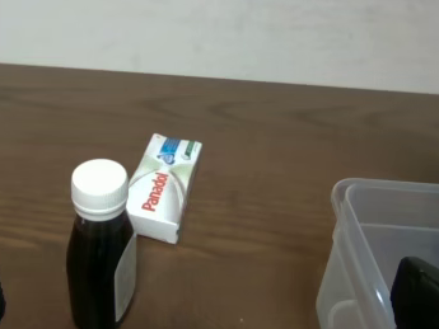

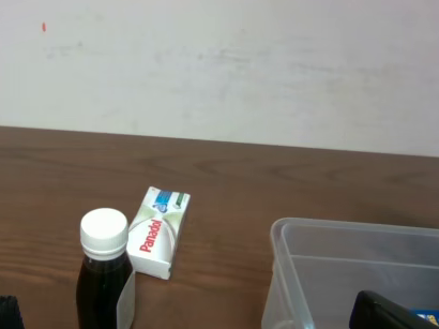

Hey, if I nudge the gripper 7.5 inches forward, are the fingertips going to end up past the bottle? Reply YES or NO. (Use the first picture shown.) YES
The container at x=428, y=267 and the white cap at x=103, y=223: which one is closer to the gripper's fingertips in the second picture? The white cap
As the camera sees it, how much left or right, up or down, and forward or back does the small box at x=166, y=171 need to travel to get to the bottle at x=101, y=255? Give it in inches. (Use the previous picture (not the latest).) 1.1 inches left; 1.3 inches down; 5.6 inches back
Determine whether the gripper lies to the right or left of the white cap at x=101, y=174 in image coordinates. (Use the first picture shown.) Right
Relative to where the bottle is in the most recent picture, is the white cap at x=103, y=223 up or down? Up
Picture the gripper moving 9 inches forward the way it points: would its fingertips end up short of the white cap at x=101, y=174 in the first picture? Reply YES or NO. NO
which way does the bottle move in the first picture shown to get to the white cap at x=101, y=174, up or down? Up
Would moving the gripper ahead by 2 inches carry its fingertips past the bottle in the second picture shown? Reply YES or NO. NO
